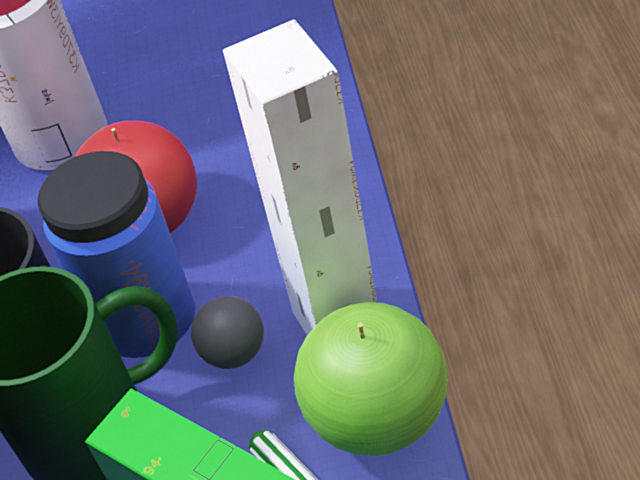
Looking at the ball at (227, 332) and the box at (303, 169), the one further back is the ball.
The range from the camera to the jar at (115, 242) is 60.4 cm.
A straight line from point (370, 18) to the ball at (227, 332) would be 164.7 cm long.
